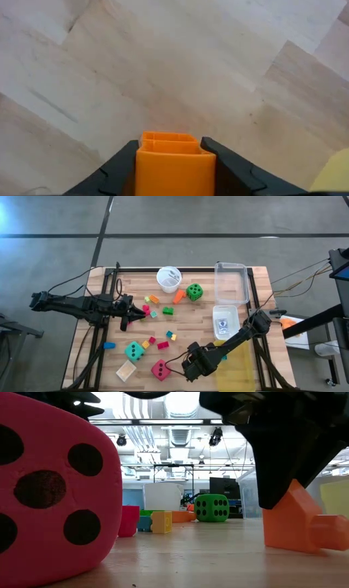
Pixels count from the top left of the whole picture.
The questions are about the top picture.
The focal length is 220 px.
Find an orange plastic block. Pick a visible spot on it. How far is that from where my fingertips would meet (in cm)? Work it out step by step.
Where the fingertips would meet: pixel (173, 152), depth ≈ 10.9 cm
Orange plastic block: pixel (173, 175), depth ≈ 8.1 cm
Forward = object depth - fingertip depth = 8.1 - 10.9 = -2.8 cm
Right of the fingertips ≈ -0.3 cm
Down from the fingertips ≈ 0.4 cm
Distance = sqrt(forward^2 + right^2 + down^2) = sqrt((-2.8)^2 + (-0.3)^2 + 0.4^2) = 2.8 cm
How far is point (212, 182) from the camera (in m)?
0.084
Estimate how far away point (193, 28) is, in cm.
14.3
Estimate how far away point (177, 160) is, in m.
0.082
